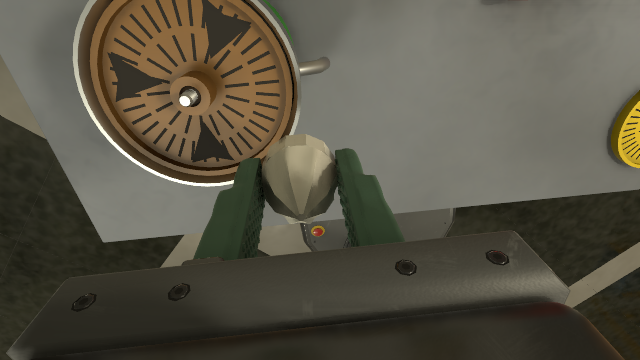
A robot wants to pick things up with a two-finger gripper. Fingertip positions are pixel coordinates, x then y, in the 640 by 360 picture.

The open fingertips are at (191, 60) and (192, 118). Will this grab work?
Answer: Yes

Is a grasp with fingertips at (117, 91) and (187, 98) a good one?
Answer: No

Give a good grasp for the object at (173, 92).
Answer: [[166, 62], [222, 118]]

